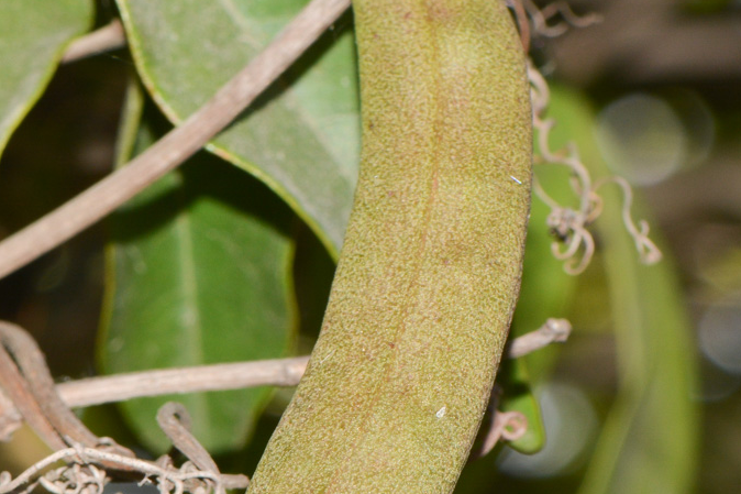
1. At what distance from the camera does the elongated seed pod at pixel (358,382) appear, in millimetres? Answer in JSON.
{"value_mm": 211}
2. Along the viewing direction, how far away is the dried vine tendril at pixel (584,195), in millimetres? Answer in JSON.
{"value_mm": 269}
